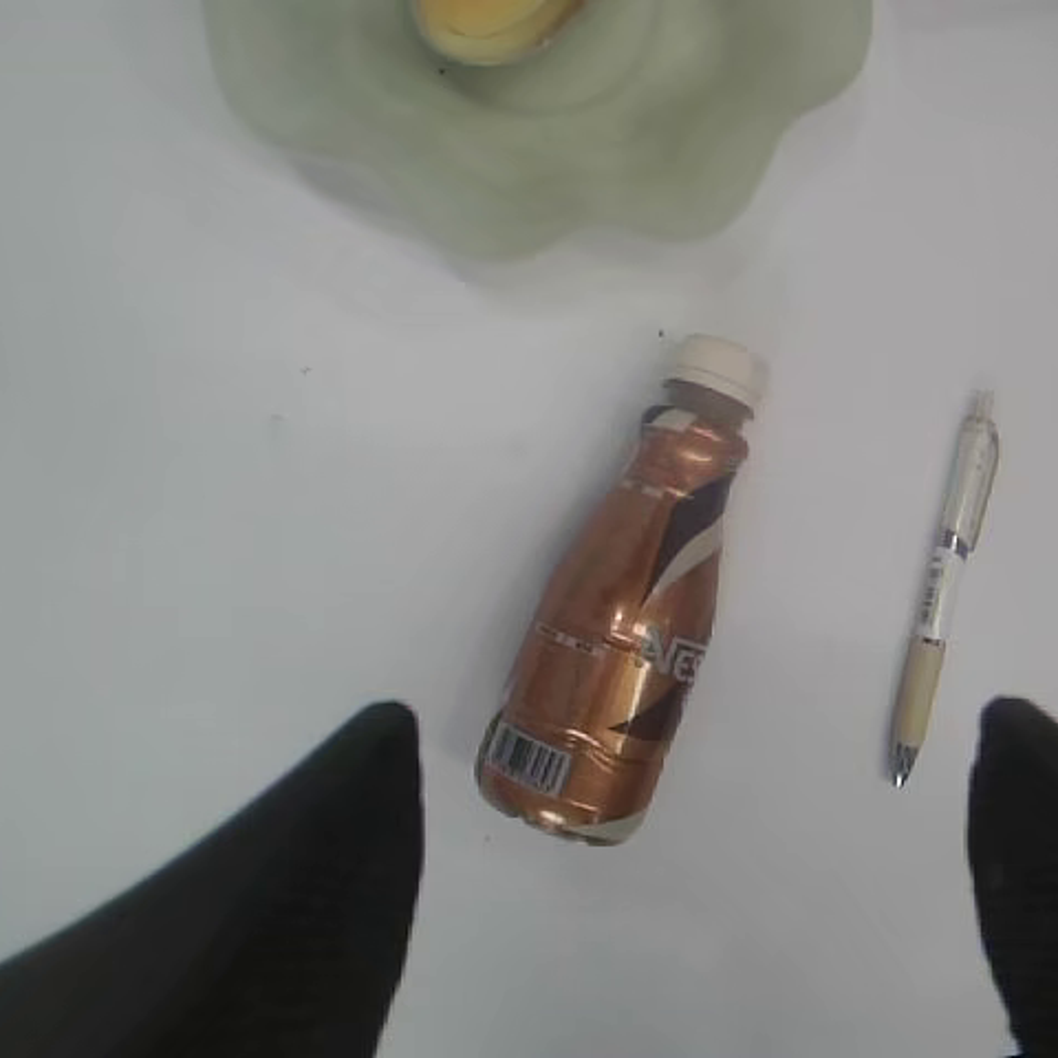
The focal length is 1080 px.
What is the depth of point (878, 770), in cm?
40.1
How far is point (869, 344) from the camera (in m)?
0.402
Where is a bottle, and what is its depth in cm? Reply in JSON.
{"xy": [580, 732], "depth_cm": 32.9}
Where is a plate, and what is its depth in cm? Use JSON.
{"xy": [644, 122], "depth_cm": 38.7}
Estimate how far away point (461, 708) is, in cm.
37.9
